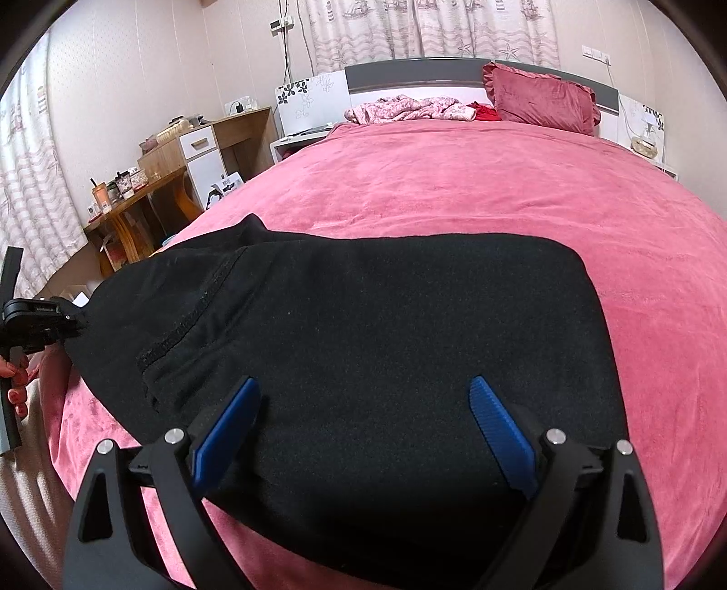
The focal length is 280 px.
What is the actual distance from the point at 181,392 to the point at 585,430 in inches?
7.35

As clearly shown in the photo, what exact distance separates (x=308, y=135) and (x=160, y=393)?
1.750 metres

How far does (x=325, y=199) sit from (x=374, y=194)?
69mm

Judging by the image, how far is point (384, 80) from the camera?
4.295 feet

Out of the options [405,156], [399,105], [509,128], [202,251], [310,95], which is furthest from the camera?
[310,95]

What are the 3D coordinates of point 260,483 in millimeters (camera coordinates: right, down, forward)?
(-40, 71, 86)

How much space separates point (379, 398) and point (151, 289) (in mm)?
287

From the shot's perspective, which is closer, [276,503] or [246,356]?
[276,503]

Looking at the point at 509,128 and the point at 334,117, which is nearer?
the point at 509,128

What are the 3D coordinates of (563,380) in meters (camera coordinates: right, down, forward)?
(0.087, 0.034, 0.095)

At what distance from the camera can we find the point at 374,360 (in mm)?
122

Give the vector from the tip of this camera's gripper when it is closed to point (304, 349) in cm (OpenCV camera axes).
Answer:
(-3.0, -1.3, 0.3)

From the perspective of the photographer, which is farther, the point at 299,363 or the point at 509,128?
the point at 509,128

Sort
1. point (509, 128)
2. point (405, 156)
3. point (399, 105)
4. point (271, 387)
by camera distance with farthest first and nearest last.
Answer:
1. point (399, 105)
2. point (509, 128)
3. point (405, 156)
4. point (271, 387)

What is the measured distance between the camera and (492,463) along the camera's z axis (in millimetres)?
80

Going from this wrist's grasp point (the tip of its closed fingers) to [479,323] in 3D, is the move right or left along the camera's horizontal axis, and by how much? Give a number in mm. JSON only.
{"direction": "right", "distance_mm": 54}

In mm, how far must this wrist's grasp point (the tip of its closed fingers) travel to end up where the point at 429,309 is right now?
45

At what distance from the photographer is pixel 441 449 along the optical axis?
0.289 feet

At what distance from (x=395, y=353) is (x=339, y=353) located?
26 millimetres

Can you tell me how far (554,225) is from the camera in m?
0.232

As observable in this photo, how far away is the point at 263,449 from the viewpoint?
0.310 feet

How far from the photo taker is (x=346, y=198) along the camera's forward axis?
0.348 m

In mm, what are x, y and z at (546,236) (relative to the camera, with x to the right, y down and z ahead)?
(173, -62, 216)

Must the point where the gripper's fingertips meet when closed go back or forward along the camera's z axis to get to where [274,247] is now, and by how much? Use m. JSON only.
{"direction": "forward", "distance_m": 0.054}

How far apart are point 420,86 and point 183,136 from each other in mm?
1384

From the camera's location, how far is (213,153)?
1283 mm

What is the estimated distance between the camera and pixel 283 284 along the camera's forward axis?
0.161m
